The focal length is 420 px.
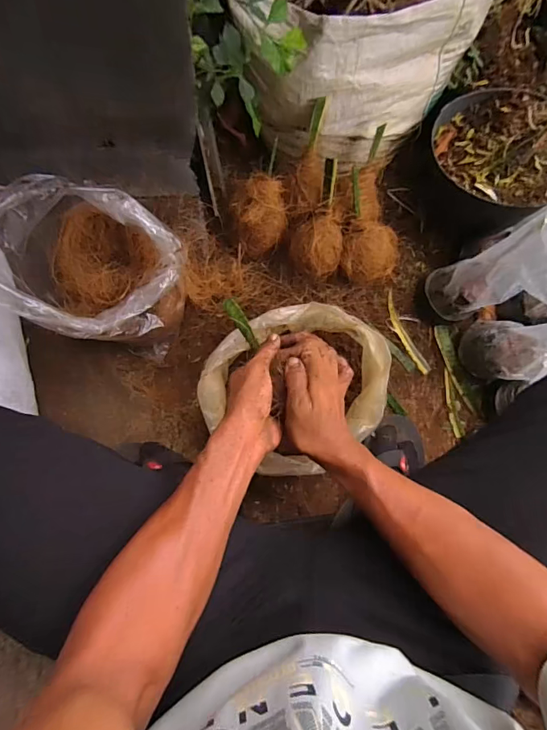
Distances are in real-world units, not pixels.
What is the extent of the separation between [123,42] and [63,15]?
68 mm

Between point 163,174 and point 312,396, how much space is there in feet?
1.689

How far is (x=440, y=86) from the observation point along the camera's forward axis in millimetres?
723

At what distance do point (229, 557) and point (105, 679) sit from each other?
0.159 meters

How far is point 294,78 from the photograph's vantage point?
0.638 m

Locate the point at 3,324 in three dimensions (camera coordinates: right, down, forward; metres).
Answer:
(-0.393, -0.058, 0.587)

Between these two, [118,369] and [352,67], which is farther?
[118,369]

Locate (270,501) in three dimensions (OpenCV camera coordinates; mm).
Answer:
(-7, 230, 707)

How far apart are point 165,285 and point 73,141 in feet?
1.040

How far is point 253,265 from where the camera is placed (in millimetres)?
748

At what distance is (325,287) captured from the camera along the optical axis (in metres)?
0.752

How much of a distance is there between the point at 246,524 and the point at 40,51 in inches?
24.77

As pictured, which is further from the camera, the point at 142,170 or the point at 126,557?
the point at 142,170

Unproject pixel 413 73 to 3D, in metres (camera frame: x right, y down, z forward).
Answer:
(0.214, -0.451, 0.677)

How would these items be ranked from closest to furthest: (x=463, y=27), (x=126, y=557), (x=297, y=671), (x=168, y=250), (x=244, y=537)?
1. (x=297, y=671)
2. (x=126, y=557)
3. (x=244, y=537)
4. (x=168, y=250)
5. (x=463, y=27)

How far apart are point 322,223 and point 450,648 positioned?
0.591m

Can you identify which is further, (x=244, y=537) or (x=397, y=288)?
(x=397, y=288)

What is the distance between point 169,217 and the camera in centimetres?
71.7

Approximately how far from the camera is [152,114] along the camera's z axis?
605 mm

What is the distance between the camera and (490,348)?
0.696 m

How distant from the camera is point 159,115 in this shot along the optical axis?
60.5 centimetres

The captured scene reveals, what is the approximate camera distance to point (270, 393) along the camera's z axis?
1.406ft

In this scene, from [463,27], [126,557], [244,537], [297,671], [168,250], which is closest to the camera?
[297,671]
